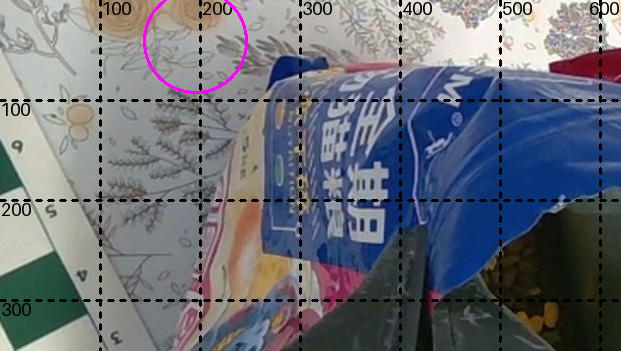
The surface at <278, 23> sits 0.45 metres from the camera.
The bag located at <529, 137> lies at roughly 0.13 metres from the camera.
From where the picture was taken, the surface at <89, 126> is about 0.42 metres away.
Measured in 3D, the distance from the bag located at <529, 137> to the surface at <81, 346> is 0.32 metres.
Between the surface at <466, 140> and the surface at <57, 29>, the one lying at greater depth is the surface at <57, 29>.
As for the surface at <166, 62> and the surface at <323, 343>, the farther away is the surface at <166, 62>.
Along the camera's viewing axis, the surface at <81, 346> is 0.40 metres out.
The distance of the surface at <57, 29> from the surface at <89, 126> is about 0.06 metres.
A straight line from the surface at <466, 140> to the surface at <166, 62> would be 0.31 metres long.
